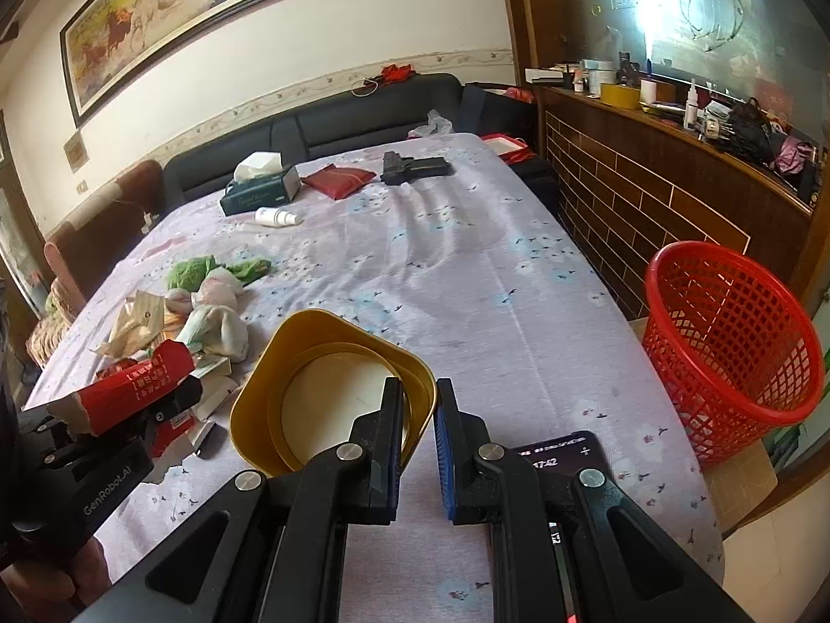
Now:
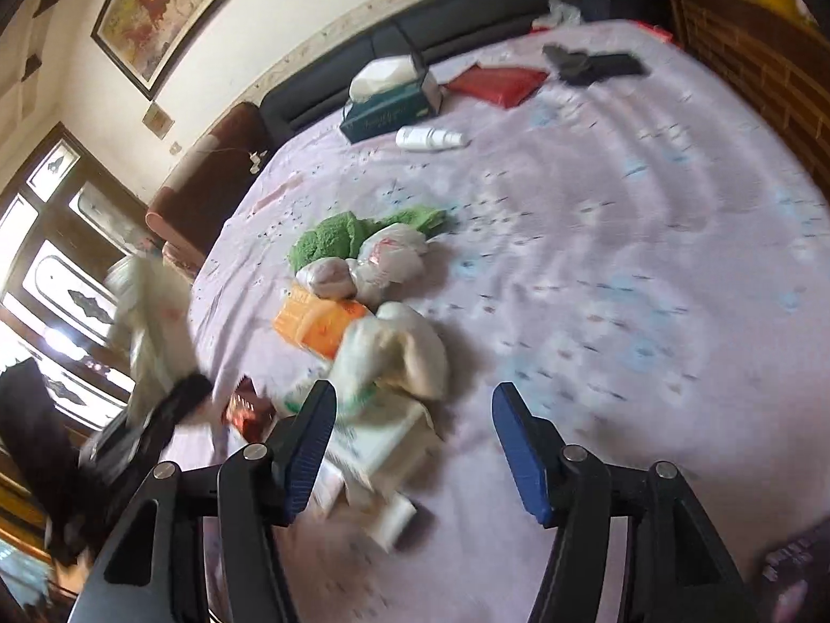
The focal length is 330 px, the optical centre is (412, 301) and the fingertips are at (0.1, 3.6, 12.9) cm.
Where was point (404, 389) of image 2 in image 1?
[219, 352]
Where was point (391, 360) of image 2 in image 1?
[213, 328]
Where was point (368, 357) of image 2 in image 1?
[200, 321]
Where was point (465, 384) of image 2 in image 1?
[257, 355]
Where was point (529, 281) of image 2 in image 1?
[307, 300]
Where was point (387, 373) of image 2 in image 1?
[210, 342]
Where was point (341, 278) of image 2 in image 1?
[185, 302]
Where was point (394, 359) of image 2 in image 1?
[215, 328]
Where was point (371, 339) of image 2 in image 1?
[203, 312]
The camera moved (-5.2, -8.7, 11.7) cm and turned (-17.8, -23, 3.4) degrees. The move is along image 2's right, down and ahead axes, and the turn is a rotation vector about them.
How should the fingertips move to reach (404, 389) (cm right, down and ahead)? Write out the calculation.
Match in image 1: (219, 352)
Lens distortion: too large to triangulate
Estimated depth ≈ 18.0 cm
Right of the camera = (x - centre x) * depth / focal length = (404 - 412) * 18.0 / 330 = -0.4 cm
Down from the camera = (y - centre y) * depth / focal length = (389 - 301) * 18.0 / 330 = 4.8 cm
Offset = (right, down, depth) - fingertips = (-0.4, 4.8, 18.0) - (0.1, 3.6, 12.9) = (-0.5, 1.2, 5.1) cm
Between the fingers? no
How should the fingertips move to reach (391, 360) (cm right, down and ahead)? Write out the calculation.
Match in image 1: (213, 328)
Lens distortion: large, but it has little effect on this depth
With the camera's turn undone = (213, 328) rotated by (17.8, 23, -3.4) degrees = (363, 233)
Shift in y = 233 - 360 = -127 px
Pixels from centre = 233 - 301 = -68 px
Depth = (focal length * move down - pixels from centre * move ahead) / shift = (330 * (-8.7) - (-68) * 11.7) / (-127) = (-2871 - (-795.6)) / (-127) = -2075.4 / (-127) = 16.3 cm
Right of the camera = (x - centre x) * depth / focal length = (391 - 412) * 16.3 / 330 = -1.0 cm
Down from the camera = (y - centre y) * depth / focal length = (360 - 301) * 16.3 / 330 = 2.9 cm
Offset = (right, down, depth) - fingertips = (-1.0, 2.9, 16.3) - (0.1, 3.6, 12.9) = (-1.1, -0.7, 3.4) cm
Between the fingers? no
